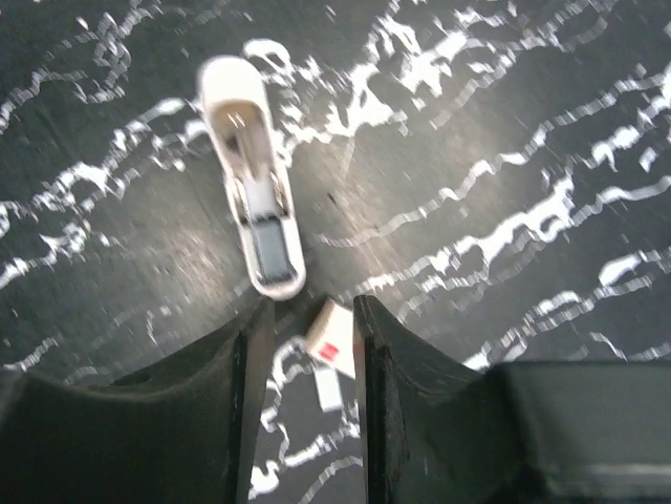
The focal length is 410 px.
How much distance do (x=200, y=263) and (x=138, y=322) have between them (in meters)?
0.044

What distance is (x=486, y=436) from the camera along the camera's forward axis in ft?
0.142

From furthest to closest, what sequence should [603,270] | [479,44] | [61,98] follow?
[603,270] → [479,44] → [61,98]

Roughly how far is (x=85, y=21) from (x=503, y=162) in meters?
0.211

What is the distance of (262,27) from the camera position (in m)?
0.192

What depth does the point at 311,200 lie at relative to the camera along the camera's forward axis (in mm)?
209

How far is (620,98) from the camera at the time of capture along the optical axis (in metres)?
0.222

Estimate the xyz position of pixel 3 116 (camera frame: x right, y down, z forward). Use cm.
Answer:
(-14.9, -6.3, 18.3)

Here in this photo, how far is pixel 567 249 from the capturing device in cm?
23.3

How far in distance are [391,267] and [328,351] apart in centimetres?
5.5

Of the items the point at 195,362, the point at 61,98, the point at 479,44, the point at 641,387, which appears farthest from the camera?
the point at 479,44

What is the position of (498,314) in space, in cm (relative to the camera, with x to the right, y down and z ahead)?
(9.2, 3.3, 23.4)

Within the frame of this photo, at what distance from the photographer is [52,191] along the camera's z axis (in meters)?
0.191

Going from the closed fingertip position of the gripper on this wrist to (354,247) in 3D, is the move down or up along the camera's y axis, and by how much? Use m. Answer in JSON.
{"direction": "up", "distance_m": 0.021}

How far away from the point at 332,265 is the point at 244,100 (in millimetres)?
104

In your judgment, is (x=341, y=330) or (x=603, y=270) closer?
(x=341, y=330)

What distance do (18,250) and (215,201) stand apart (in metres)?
0.095

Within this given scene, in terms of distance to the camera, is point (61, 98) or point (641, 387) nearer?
point (641, 387)

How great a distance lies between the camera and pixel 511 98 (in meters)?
0.214

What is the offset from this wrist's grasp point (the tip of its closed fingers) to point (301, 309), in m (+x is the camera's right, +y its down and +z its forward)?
(-0.010, 0.011, 0.068)

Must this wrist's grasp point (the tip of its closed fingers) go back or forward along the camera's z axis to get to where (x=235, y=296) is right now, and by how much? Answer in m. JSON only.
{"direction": "forward", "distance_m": 0.063}

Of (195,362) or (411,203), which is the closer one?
(195,362)

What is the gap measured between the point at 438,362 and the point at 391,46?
171mm

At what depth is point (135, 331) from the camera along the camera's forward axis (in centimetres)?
20.8

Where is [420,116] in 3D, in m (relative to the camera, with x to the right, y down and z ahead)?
(0.043, -0.071, 0.209)

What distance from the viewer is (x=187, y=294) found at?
20.8cm

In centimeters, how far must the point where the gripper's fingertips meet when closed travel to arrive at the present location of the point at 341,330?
5.8
